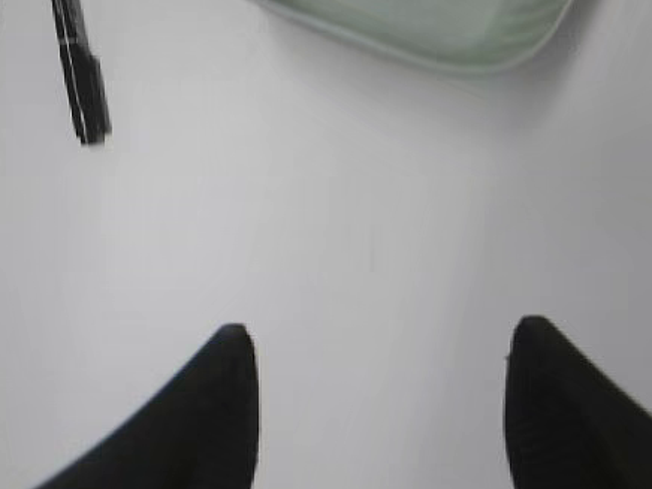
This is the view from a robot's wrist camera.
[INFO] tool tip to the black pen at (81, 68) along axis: 25 centimetres
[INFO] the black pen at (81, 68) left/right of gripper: left
